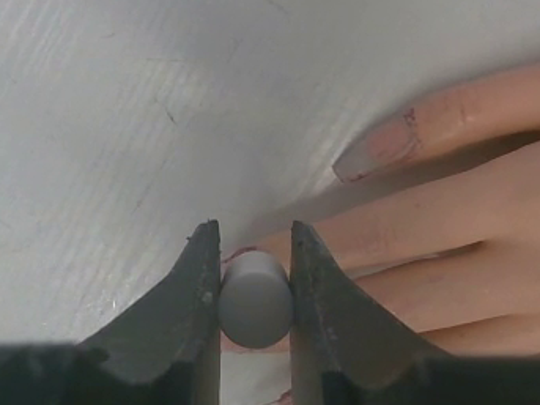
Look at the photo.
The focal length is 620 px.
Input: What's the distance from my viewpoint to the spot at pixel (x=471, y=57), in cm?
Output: 17.5
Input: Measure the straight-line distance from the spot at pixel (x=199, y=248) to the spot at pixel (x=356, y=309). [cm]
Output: 4.1
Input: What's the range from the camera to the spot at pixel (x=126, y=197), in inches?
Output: 7.0
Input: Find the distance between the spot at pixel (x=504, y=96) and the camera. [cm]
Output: 15.9
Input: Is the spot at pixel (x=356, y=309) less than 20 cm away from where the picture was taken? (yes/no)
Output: yes
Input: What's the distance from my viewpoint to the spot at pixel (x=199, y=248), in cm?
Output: 12.4
